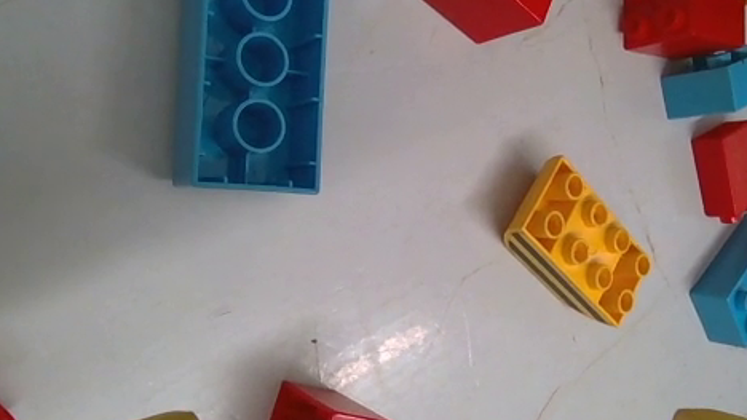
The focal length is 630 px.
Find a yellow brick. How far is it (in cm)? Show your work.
Position in the image: (564, 233)
Edge pixels: (544, 282), (612, 214)
Span in pixels = sqrt((612 - 544)**2 + (282 - 214)**2) = 96 px
Actual span ~ 3.4 cm
Depth = focal length * actual span / span in pixels = 630 * 3.4 / 96 = 22.3 cm
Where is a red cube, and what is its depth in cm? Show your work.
Position in the image: (728, 150)
Edge pixels: (723, 124), (738, 219)
Span in pixels = sqrt((738 - 723)**2 + (219 - 124)**2) = 96 px
Actual span ~ 4.4 cm
Depth = focal length * actual span / span in pixels = 630 * 4.4 / 96 = 28.9 cm
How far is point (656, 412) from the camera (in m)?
0.281
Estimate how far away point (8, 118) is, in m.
0.140
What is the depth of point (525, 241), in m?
0.212
